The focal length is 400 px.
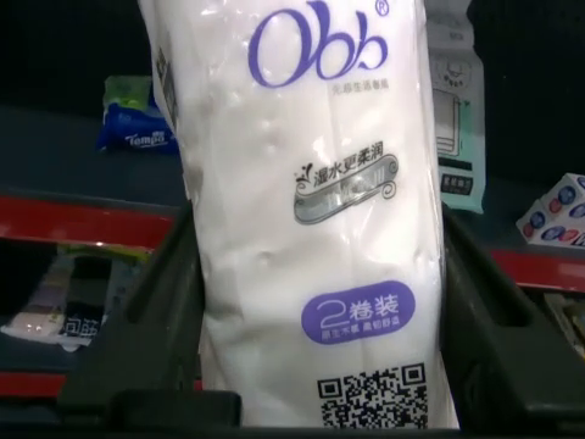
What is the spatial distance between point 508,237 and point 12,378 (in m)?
0.775

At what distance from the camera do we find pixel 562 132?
0.710m

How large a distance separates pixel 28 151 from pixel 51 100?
0.305 feet

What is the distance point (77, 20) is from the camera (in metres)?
0.518

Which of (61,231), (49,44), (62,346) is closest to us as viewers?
(61,231)

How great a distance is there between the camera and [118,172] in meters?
0.419

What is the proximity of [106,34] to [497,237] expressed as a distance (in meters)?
0.560

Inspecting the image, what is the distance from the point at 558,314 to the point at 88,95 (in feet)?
3.395

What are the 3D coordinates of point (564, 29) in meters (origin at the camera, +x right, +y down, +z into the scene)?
(0.406, -0.284, 0.615)

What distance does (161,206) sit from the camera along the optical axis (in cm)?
40.1

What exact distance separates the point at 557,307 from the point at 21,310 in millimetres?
1124

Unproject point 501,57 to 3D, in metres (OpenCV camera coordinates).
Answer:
(0.322, -0.250, 0.633)

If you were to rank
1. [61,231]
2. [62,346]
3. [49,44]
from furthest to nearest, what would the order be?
1. [62,346]
2. [49,44]
3. [61,231]

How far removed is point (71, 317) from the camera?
667 millimetres

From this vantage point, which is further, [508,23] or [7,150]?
[508,23]

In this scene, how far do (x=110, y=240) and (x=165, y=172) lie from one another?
92 millimetres

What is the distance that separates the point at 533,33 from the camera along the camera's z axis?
2.023ft

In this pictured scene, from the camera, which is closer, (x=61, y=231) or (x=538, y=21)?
(x=61, y=231)

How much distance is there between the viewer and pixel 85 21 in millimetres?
520

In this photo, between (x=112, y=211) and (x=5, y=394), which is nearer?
(x=112, y=211)

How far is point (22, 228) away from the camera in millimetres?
376

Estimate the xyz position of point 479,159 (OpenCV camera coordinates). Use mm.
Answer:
(224, -73, 493)

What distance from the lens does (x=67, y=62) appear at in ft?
1.685
